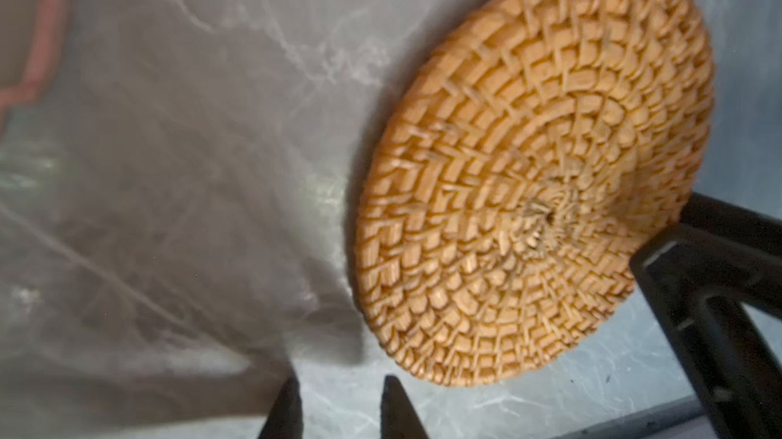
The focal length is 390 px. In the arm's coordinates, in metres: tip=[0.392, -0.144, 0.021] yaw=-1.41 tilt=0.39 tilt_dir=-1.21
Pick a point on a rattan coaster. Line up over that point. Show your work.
Rattan coaster: pixel (541, 149)
Where the gripper would land: (336, 379)
Offset right in the picture ≈ 0.050 m
Offset up in the picture ≈ 0.056 m
Picture right, in the arm's axes = (cos(yaw), sin(yaw)) = (cos(-1.41), sin(-1.41)) = (0.160, -0.987)
Picture up, in the arm's axes = (-sin(yaw), cos(yaw)) = (0.987, 0.160)
Move = offset right × picture right + offset up × picture up = 0.050 × (0.160, -0.987) + 0.056 × (0.987, 0.160) = (0.063, -0.040) m
Goal = tip + move = (0.392, -0.144) + (0.063, -0.040) = (0.455, -0.184) m
Distance to move = √(0.063² + (-0.040)²) = 0.075 m
Already lined up (within 0.02 m)? 0.075 ≥ 0.02, so no
